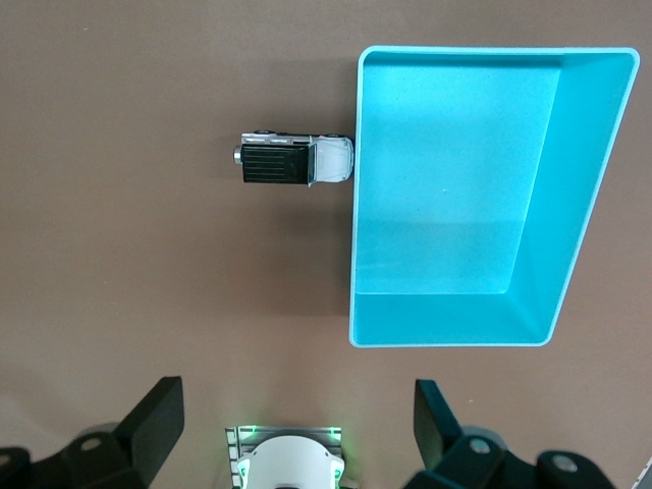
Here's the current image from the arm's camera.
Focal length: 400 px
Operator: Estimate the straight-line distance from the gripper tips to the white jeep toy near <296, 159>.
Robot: The white jeep toy near <296, 159> sits 11.7 in from the gripper's fingertips.
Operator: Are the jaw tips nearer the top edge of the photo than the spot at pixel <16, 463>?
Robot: Yes.
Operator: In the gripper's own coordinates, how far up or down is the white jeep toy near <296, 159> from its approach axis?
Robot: The up/down move of the end effector in its own frame that lines it up with the white jeep toy near <296, 159> is 4.8 in up.
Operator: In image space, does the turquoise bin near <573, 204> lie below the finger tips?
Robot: No.
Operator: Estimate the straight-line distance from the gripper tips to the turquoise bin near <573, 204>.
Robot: The turquoise bin near <573, 204> sits 15.0 in from the gripper's fingertips.
